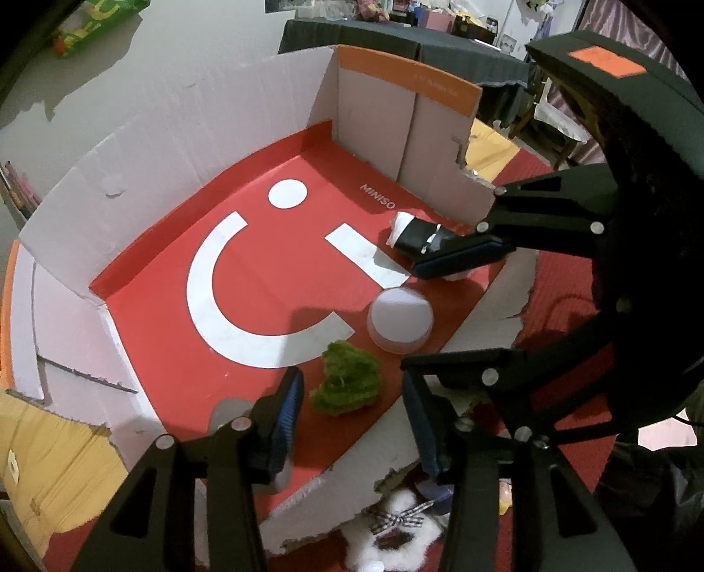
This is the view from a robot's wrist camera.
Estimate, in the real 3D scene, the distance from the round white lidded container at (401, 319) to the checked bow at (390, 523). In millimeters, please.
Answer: 118 millimeters.
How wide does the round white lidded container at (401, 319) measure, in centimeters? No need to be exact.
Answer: 4 centimeters.
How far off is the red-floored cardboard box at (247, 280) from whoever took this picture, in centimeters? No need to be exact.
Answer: 17 centimeters.
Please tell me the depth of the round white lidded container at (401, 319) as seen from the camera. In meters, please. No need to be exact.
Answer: 0.15 meters.
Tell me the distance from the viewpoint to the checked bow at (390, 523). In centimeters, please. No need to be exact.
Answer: 11 centimeters.
